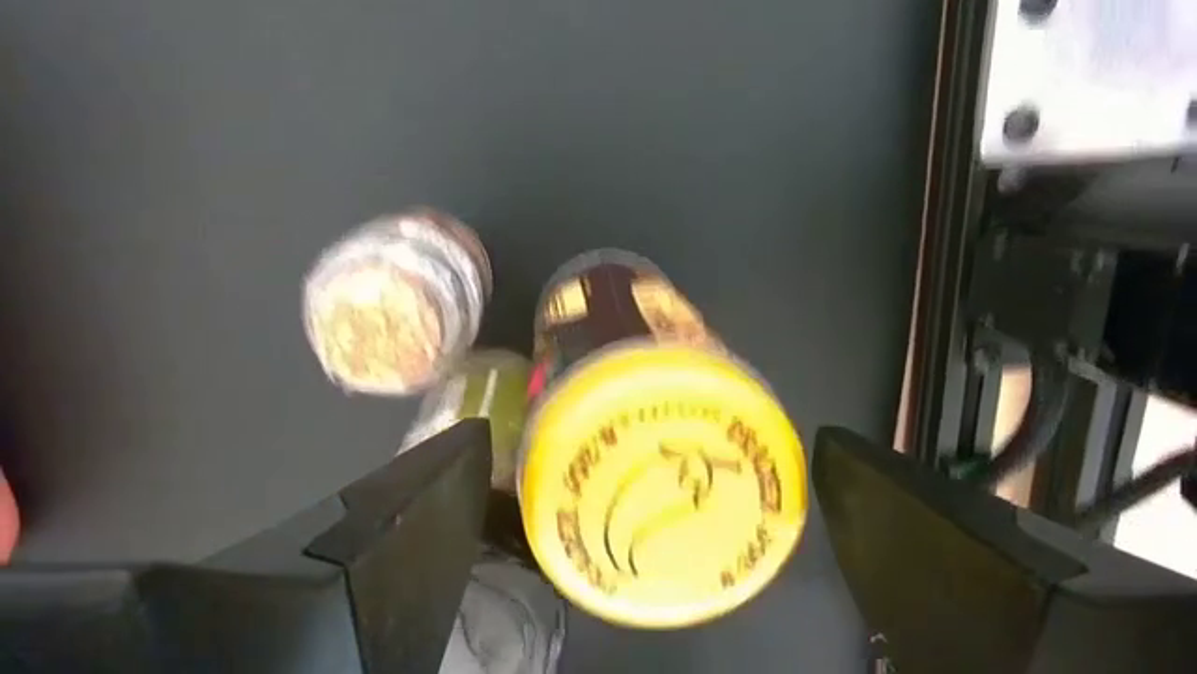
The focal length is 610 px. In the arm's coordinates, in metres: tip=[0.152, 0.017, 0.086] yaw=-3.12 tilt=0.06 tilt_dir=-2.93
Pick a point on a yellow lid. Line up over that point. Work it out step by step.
Yellow lid: pixel (663, 489)
Spot straight below the gripper: (659, 442)
Offset right in the picture ≈ -0.001 m
Offset up in the picture ≈ -0.001 m
Picture right, in the arm's axes = (cos(yaw), sin(yaw)) = (cos(-3.12), sin(-3.12)) = (-1.000, -0.022)
Picture up, in the arm's axes = (-sin(yaw), cos(yaw)) = (0.022, -1.000)
Move = offset right * picture right + offset up * picture up = -0.001 * (-1.000, -0.022) + (-0.001) * (0.022, -1.000) = (0.001, 0.001) m
New position = tip + move = (0.152, 0.017) + (0.001, 0.001) = (0.153, 0.018) m
Length of the move = sqrt(0.001^2 + 0.001^2) = 0.001 m
Lined up before moving (within 0.02 m)? 0.001 < 0.02, so yes
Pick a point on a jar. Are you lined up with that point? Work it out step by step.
Jar: pixel (397, 287)
Spot straight below the gripper: (659, 442)
Offset right in the picture ≈ -0.055 m
Offset up in the picture ≈ 0.018 m
Picture right, in the arm's axes = (cos(yaw), sin(yaw)) = (cos(-3.12), sin(-3.12)) = (-1.000, -0.022)
Picture up, in the arm's axes = (-sin(yaw), cos(yaw)) = (0.022, -1.000)
Move = offset right * picture right + offset up * picture up = -0.055 * (-1.000, -0.022) + 0.018 * (0.022, -1.000) = (0.055, -0.017) m
New position = tip + move = (0.152, 0.017) + (0.055, -0.017) = (0.207, 0.000) m
Length of the move = sqrt(0.055^2 + (-0.017)^2) = 0.058 m
Lined up (within 0.02 m)? 0.058 >= 0.02, so no
